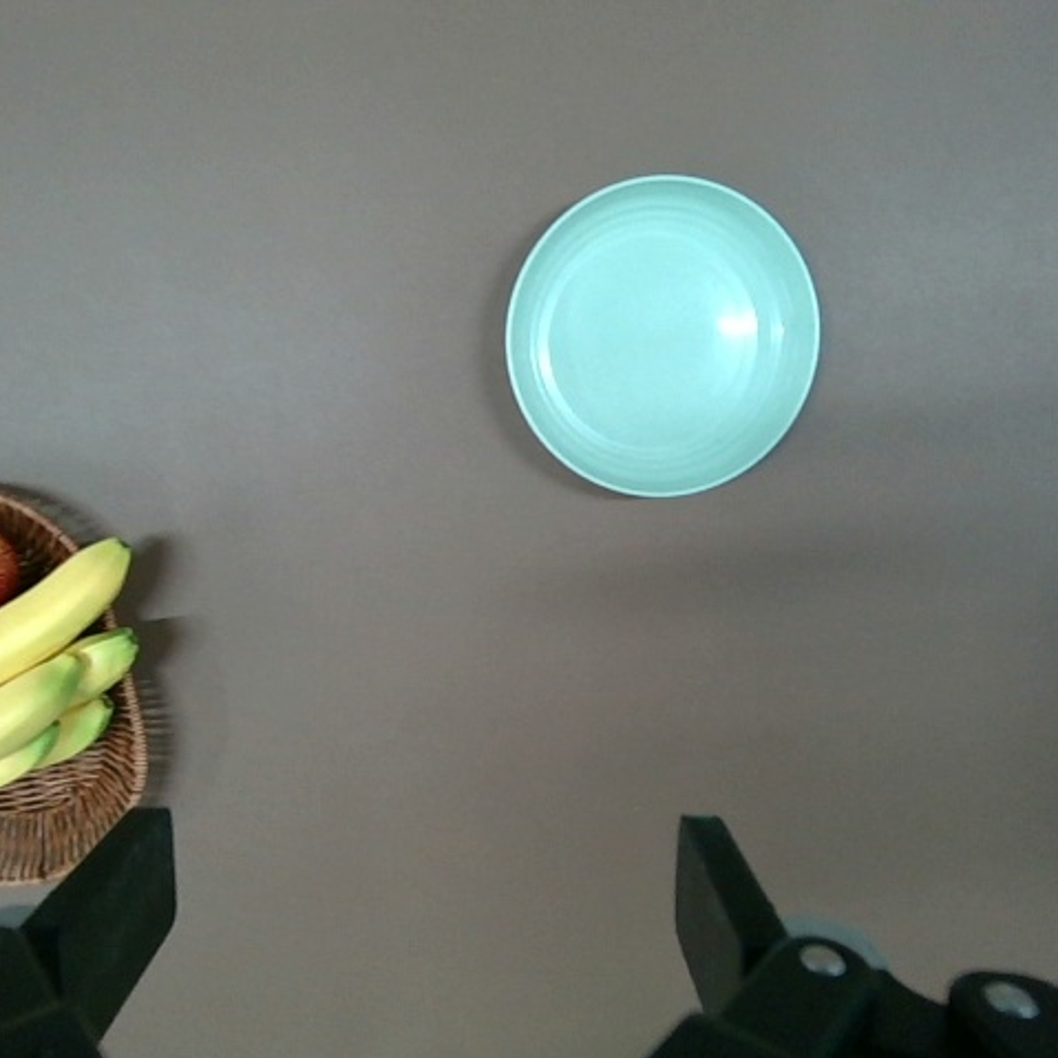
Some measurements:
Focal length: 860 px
Q: For the mint-green plate located at (663, 308) to reach the location of the wicker basket located at (29, 829), what distances along the camera's left/right, up/down and forward/back are needed? Report lengths in millimetres.
A: 437 mm left, 354 mm down, 45 mm forward.
Q: The gripper's maximum opening is 100 mm. Is the mint-green plate located at (663, 308) narrow enough to go between the fingers?
A: Nope.
